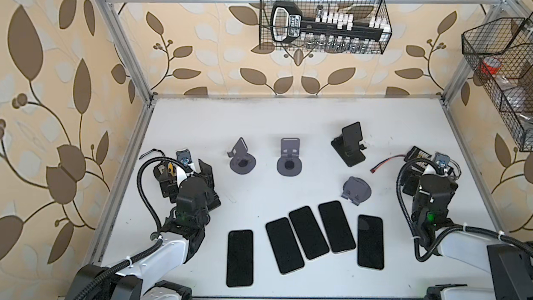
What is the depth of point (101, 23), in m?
0.988
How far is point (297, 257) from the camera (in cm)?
84.5
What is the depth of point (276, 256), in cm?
84.1
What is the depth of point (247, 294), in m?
0.793
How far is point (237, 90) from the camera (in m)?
1.245
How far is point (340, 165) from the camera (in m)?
1.040
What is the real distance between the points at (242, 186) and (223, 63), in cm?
45.3
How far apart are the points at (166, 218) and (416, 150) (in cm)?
80.3
